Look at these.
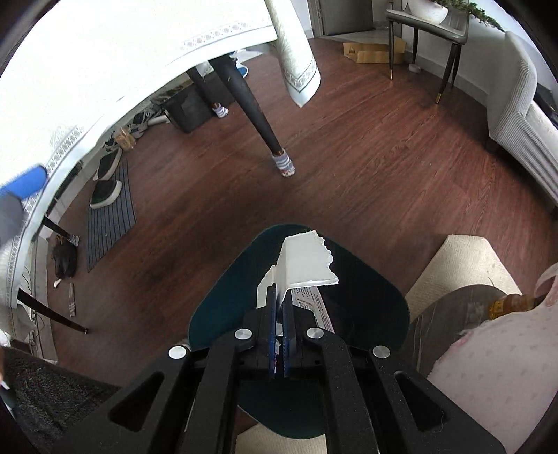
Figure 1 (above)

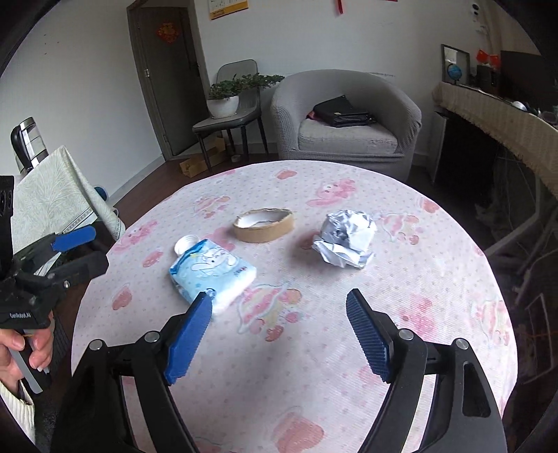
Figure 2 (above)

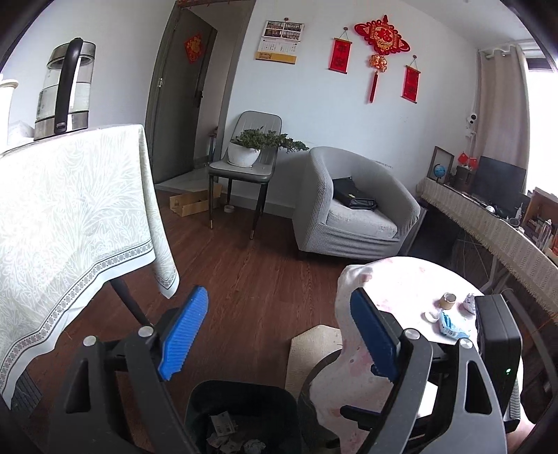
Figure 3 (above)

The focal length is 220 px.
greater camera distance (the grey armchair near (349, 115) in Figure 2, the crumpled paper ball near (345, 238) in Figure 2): the grey armchair
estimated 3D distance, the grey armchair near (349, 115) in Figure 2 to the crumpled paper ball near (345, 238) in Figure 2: 1.063 m
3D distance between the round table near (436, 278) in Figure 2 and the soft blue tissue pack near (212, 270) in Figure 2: 0.203 m
